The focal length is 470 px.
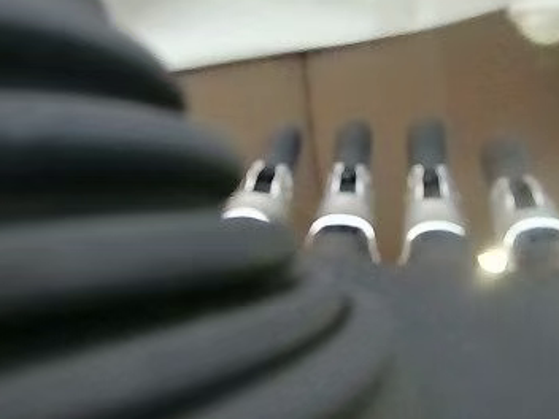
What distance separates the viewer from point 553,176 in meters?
0.281

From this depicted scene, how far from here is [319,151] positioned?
0.319 m

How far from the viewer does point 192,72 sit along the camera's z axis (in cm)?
31.4

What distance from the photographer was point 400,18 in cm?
27.0

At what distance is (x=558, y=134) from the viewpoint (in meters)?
0.282
